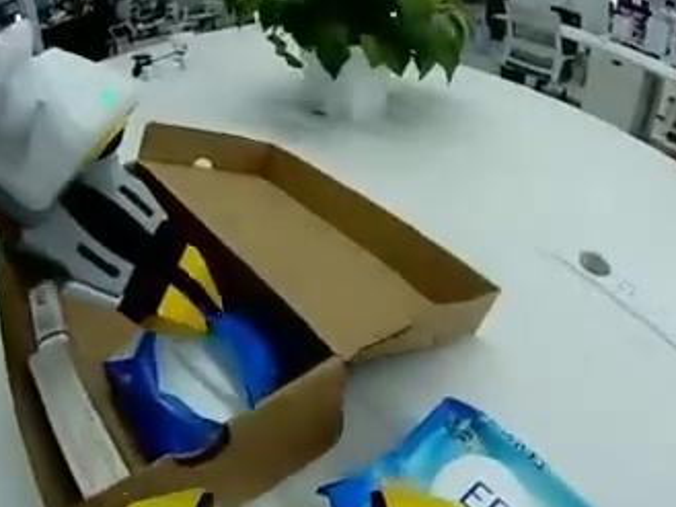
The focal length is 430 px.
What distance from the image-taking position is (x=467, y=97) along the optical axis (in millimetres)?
823

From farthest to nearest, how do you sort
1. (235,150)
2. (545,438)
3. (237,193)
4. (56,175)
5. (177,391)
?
(235,150)
(237,193)
(545,438)
(177,391)
(56,175)

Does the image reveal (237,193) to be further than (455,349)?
Yes

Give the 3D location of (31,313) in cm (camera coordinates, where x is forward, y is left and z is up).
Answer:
(29.4, 25.4, -4.4)

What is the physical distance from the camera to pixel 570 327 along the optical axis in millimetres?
334

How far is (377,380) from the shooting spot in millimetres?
291

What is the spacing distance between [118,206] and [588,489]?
0.34 m

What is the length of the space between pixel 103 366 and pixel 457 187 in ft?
1.40

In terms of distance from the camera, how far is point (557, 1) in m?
4.04

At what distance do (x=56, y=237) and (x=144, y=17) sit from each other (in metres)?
6.30

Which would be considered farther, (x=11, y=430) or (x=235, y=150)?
(x=235, y=150)

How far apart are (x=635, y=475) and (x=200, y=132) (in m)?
0.48

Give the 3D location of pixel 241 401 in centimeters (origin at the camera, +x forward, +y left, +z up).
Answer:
(22.4, 5.3, -8.1)

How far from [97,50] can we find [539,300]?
9.633 ft

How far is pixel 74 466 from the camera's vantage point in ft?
0.54

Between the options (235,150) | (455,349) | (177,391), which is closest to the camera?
(177,391)

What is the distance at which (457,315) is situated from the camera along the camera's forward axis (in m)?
0.25

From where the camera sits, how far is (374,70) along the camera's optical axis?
0.64m

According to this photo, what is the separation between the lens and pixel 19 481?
203mm

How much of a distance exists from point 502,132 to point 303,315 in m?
0.59

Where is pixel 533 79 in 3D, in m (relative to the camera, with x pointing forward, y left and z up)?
(2.862, -1.492, 1.345)

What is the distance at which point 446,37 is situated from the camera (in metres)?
0.56

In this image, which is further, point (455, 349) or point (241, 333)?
point (455, 349)
